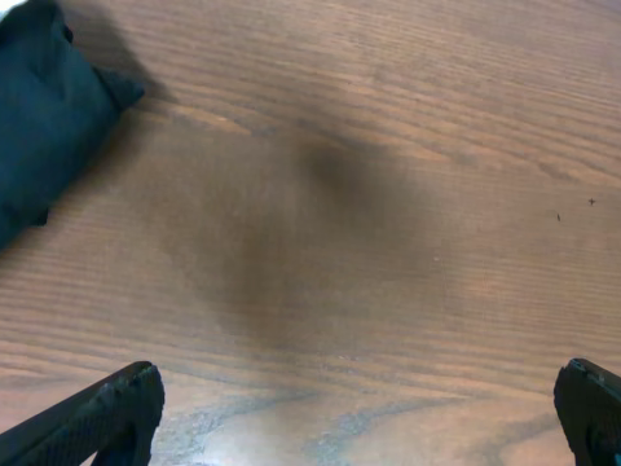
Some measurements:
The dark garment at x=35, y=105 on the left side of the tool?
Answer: Yes
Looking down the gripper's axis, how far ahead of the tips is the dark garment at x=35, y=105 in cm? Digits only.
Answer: 14.6
